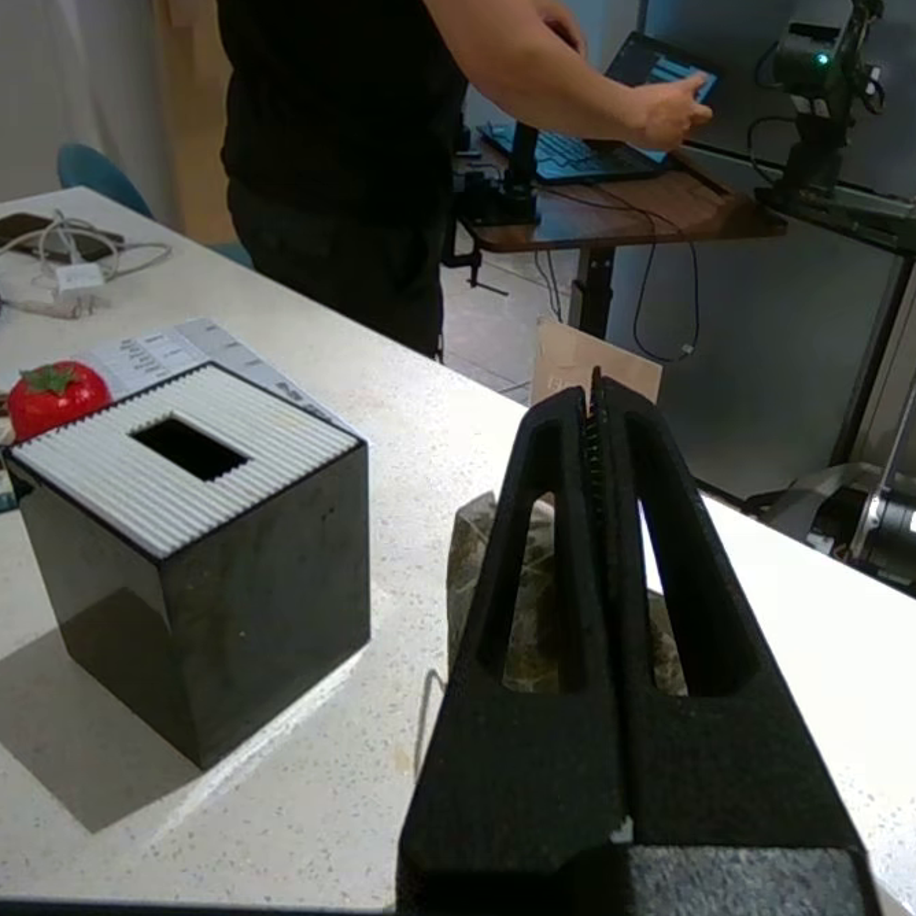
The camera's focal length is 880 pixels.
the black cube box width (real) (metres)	0.20
